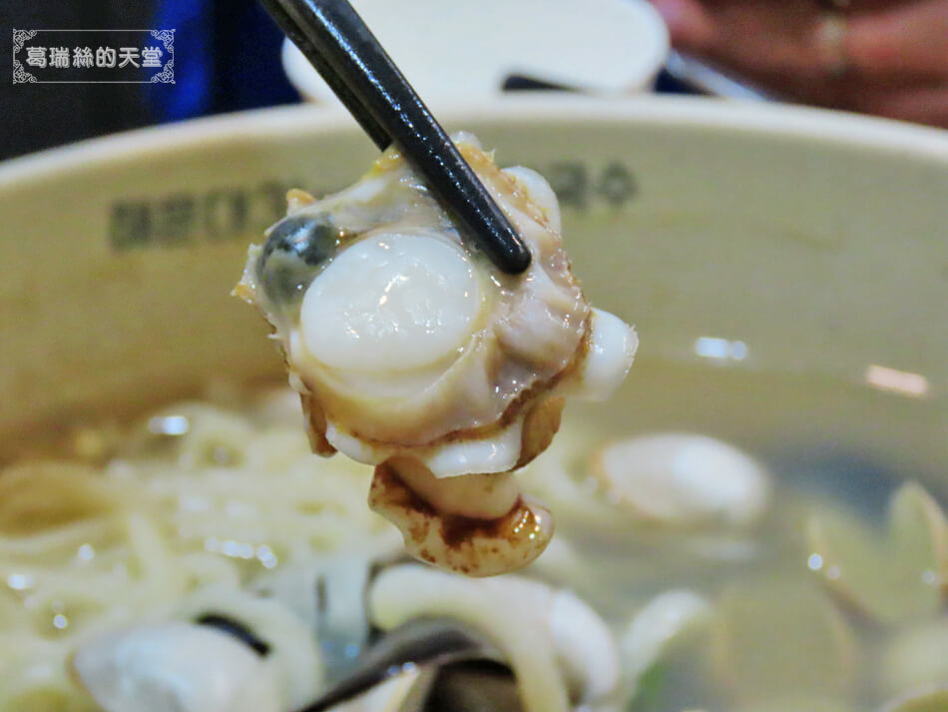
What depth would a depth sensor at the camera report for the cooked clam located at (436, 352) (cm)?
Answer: 14.8
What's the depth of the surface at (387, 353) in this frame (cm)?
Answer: 14.7
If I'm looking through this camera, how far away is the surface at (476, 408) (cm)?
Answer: 14.9
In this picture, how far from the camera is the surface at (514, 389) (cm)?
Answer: 15.0
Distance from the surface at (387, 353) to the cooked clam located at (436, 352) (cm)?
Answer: 0.5
